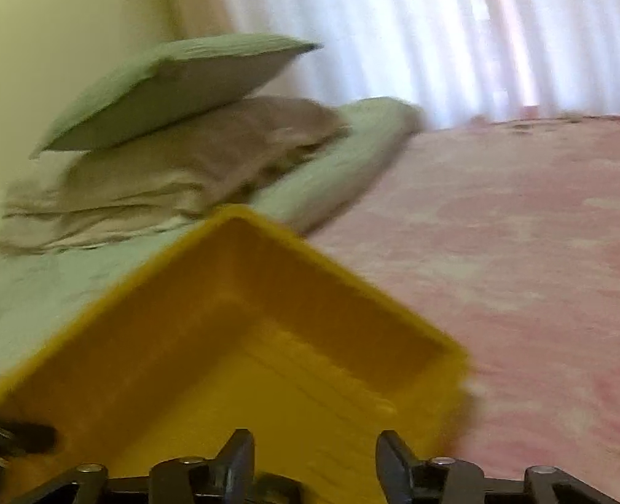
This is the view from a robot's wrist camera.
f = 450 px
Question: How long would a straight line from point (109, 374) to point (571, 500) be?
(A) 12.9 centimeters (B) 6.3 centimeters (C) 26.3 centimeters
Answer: (C)

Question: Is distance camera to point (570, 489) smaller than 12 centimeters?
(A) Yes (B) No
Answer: (A)

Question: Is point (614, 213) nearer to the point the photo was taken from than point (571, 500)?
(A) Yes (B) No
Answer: (B)

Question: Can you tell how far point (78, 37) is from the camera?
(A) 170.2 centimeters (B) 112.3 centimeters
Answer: (A)

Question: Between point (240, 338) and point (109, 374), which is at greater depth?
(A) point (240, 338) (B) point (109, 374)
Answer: (A)

